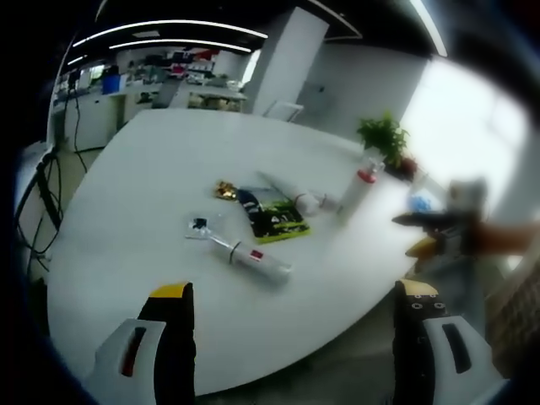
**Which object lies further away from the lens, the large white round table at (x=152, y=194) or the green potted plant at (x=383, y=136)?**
the green potted plant

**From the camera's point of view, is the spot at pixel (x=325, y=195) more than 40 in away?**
no

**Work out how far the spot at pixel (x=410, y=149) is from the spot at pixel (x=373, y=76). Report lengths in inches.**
roughly 51.8 in

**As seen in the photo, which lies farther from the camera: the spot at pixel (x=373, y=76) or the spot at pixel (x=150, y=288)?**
the spot at pixel (x=373, y=76)

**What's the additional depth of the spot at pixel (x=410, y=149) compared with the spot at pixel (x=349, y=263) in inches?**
roughly 61.8 in

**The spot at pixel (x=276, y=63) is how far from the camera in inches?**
roughly 78.3 in

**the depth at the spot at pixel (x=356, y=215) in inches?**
roughly 18.2 in

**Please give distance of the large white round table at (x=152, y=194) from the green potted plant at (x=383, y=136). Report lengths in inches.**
roughly 44.2 in

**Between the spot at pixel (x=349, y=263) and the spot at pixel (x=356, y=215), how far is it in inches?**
roughly 7.5 in

